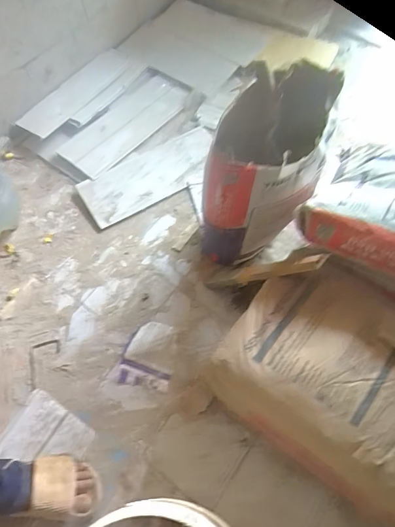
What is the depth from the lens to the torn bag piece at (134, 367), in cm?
99.8
